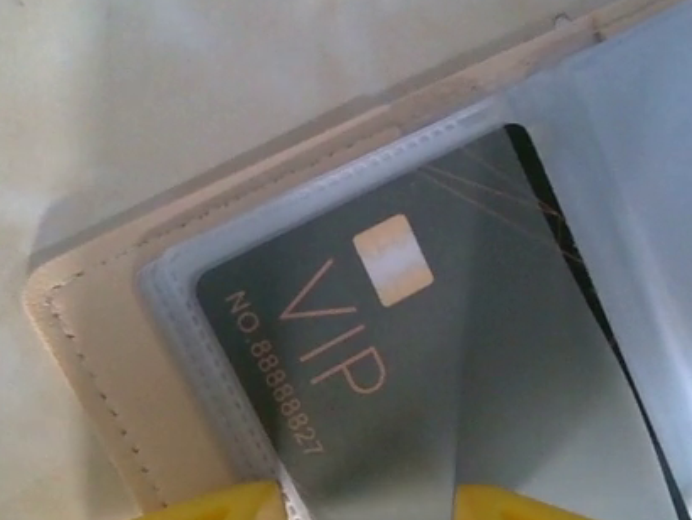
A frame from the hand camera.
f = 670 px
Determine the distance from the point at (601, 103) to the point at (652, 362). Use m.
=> 0.044 m
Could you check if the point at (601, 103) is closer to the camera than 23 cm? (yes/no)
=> Yes
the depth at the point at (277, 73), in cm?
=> 10.0 cm
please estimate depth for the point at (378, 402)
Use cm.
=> 9.3 cm
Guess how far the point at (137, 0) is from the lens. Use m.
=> 0.092 m
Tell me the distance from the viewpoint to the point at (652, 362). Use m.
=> 0.111 m
